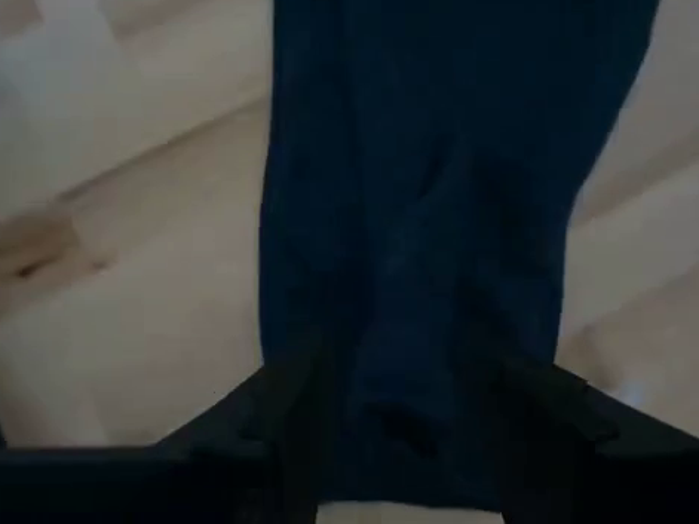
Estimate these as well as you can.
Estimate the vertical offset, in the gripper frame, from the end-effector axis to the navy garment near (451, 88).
55 millimetres up
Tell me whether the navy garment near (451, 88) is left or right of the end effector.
Right
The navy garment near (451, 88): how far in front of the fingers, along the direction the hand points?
180 millimetres
